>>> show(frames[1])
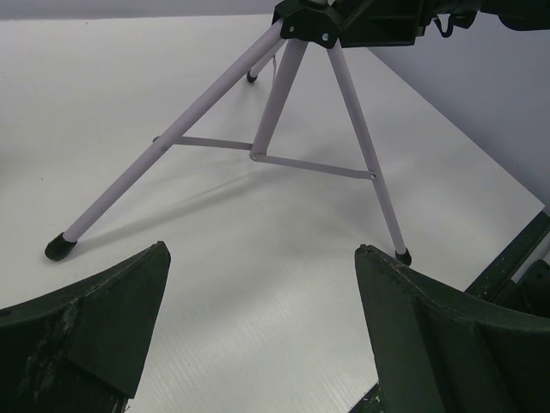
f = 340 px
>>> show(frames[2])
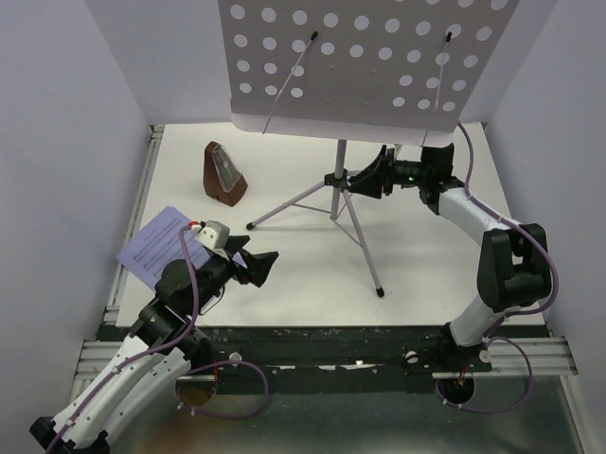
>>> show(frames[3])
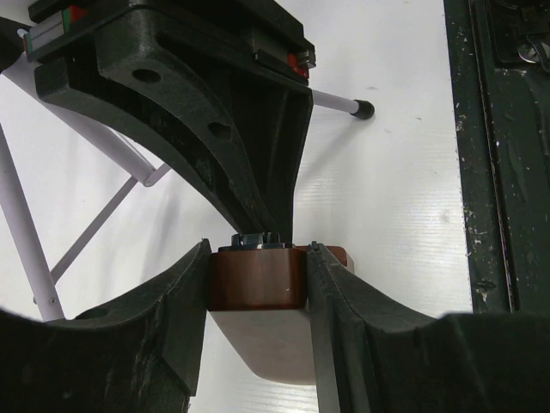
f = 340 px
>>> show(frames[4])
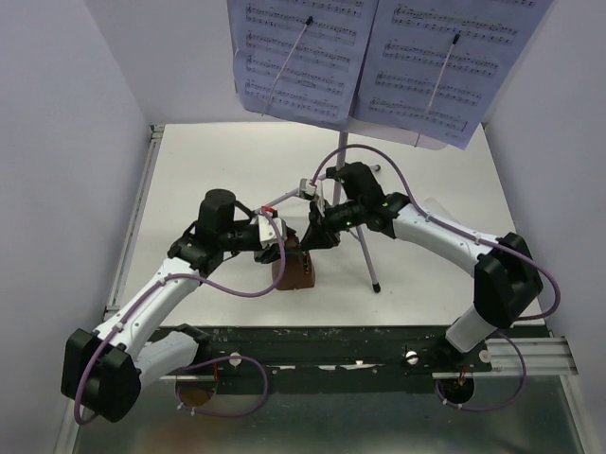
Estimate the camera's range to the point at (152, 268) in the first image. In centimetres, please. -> 13.0 cm
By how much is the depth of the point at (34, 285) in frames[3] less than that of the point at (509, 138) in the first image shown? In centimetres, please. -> 47.1 cm
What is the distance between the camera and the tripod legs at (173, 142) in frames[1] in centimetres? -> 31.4 cm
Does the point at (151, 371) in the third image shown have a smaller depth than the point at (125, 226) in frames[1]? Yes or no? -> yes
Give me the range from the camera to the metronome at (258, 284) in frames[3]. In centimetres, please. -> 13.0 cm
